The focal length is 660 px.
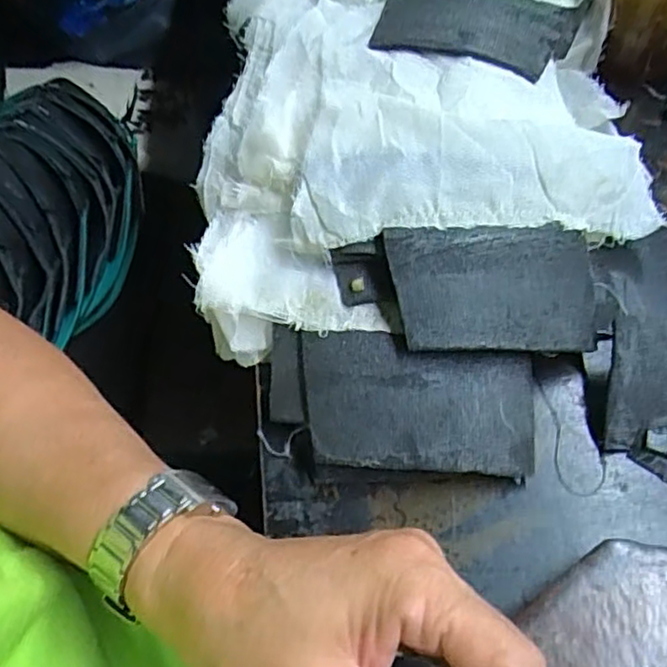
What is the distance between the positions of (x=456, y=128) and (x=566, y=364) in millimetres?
136

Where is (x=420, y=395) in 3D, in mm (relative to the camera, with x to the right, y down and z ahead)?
(41, 29, 303)

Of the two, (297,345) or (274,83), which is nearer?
(297,345)

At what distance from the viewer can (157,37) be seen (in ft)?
2.697

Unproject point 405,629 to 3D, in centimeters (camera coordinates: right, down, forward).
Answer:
(2.1, 8.5, 18.4)

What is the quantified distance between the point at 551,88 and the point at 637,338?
162 millimetres

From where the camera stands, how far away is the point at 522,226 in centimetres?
32.4

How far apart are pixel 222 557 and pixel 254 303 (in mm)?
150

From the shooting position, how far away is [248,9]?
0.490 m

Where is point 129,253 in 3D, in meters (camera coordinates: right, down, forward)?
(-0.197, -0.077, 0.653)

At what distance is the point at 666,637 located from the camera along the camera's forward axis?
24.6 cm

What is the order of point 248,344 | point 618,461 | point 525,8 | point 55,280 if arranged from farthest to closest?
point 55,280 > point 525,8 > point 248,344 > point 618,461

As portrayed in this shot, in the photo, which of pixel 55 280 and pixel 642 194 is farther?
pixel 55 280

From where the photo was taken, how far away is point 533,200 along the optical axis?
33.1 centimetres

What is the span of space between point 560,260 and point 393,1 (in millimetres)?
232

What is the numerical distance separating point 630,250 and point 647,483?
0.137 m

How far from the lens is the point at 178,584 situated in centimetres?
20.9

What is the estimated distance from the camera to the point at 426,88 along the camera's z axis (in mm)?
375

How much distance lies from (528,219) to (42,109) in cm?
51.5

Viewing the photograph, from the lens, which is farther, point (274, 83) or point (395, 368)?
point (274, 83)

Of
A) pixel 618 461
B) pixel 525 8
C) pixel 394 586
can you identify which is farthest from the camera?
pixel 525 8

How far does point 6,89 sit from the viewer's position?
2.638 ft

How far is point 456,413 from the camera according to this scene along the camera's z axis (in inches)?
11.74
